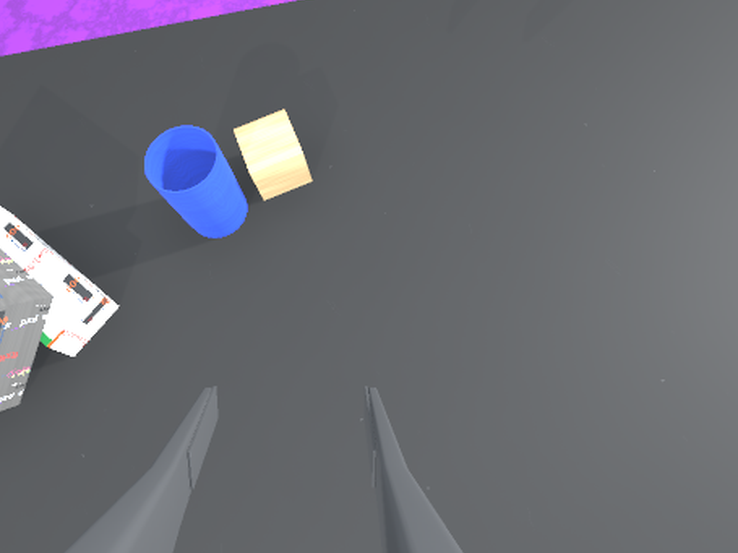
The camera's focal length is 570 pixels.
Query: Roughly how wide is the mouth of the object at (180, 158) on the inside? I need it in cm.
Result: 4
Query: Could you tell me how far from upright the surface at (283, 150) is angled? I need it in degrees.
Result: 88
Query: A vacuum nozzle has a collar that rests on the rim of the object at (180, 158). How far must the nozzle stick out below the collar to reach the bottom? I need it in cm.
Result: 6
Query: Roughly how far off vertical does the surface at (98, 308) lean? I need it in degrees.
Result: 0
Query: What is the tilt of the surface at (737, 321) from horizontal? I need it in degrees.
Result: 0
